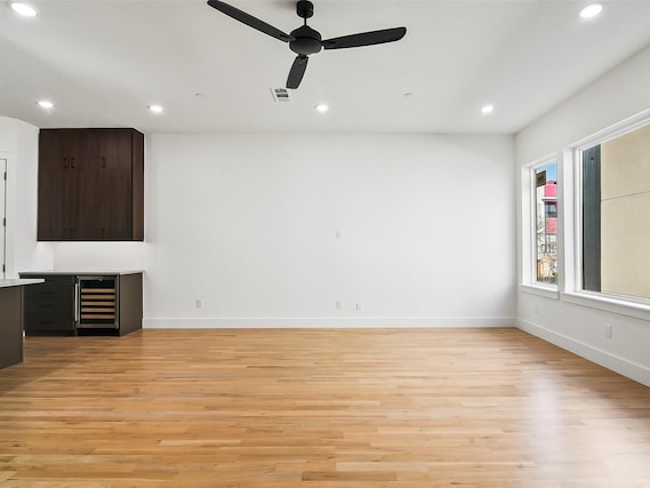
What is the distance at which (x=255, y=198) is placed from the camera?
552 cm

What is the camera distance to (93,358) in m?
4.02

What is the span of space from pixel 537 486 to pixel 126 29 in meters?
4.02

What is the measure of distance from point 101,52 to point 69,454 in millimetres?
3116

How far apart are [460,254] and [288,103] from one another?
3.26 m

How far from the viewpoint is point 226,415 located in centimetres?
255

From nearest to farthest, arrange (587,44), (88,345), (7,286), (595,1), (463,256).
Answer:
(595,1) < (587,44) < (7,286) < (88,345) < (463,256)

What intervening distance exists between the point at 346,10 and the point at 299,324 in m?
4.05

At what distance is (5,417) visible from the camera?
257 cm

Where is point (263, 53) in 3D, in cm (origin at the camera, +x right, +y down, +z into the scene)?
(-54, -167, 322)

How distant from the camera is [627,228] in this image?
347cm

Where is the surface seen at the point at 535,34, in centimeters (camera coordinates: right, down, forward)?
(168, -167, 285)

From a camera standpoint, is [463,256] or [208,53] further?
[463,256]

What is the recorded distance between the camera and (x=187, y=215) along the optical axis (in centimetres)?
553

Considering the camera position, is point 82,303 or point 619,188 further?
point 82,303

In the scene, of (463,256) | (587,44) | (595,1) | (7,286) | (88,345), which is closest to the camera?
(595,1)

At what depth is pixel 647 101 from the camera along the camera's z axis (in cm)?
300

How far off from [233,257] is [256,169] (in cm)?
137

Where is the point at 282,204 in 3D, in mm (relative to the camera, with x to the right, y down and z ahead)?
(-630, -601, 5509)

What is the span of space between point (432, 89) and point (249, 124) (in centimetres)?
251

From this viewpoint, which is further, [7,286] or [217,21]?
[7,286]

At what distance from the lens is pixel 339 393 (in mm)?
2902

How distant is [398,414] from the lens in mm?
2515
